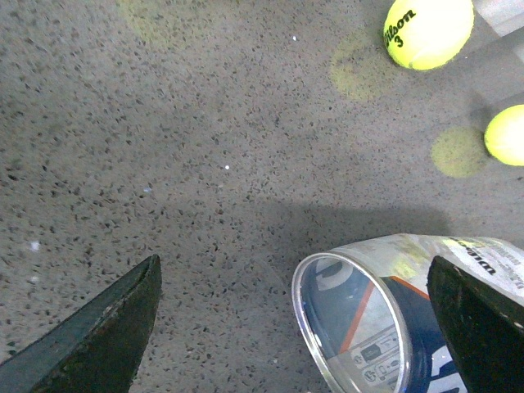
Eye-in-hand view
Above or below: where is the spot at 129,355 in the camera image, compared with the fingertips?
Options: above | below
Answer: below
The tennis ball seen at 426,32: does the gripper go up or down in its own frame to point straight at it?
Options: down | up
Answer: up
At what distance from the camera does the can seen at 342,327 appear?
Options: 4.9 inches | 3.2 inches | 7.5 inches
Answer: 7.5 inches
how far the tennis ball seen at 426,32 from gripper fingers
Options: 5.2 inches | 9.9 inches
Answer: 9.9 inches
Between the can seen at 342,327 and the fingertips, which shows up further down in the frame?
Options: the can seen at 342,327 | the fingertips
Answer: the can seen at 342,327
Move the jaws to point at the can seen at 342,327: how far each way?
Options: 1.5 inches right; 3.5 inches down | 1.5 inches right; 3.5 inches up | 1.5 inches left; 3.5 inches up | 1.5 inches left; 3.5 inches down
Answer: 1.5 inches right; 3.5 inches down
